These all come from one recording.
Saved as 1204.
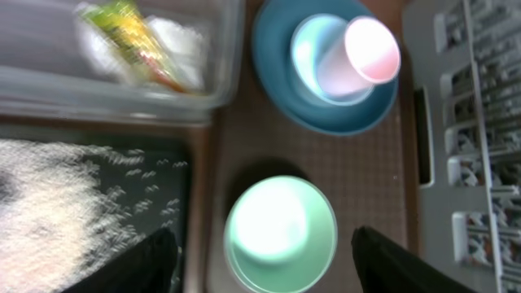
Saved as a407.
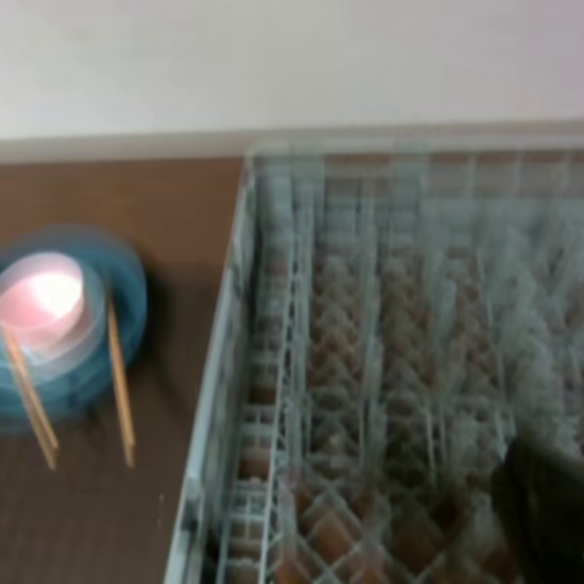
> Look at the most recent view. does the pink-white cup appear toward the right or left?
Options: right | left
left
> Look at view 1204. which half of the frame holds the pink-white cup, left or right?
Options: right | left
right
